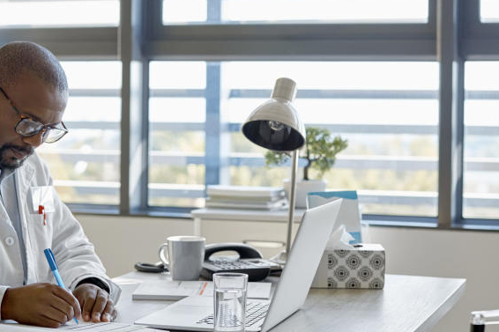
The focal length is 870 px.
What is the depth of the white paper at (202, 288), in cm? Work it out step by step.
Edge pixels: (133, 290), (272, 289)
Actual size parallel to the image plane: about 33.1 cm
Size in the image = sqrt((272 - 133)^2 + (290 - 289)^2) = 139 px
Distance = focal length * actual size / size in the image = 870 * 33.1 / 139 = 207.2 cm
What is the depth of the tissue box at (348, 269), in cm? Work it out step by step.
Edge pixels: (316, 271), (385, 270)
Actual size parallel to the image plane: about 17.3 cm
Size in the image = sqrt((385 - 316)^2 + (271 - 270)^2) = 69 px
Distance = focal length * actual size / size in the image = 870 * 17.3 / 69 = 218.1 cm
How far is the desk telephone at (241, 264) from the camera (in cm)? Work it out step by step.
Edge pixels: (202, 264), (282, 267)
Actual size parallel to the image plane: about 21.3 cm
Size in the image = sqrt((282 - 202)^2 + (267 - 264)^2) = 80 px
Distance = focal length * actual size / size in the image = 870 * 21.3 / 80 = 231.6 cm
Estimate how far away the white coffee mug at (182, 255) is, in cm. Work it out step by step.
Edge pixels: (159, 256), (204, 256)
Actual size parallel to the image plane: about 11.7 cm
Size in the image = 204 - 159 = 45 px
Distance = focal length * actual size / size in the image = 870 * 11.7 / 45 = 226.2 cm
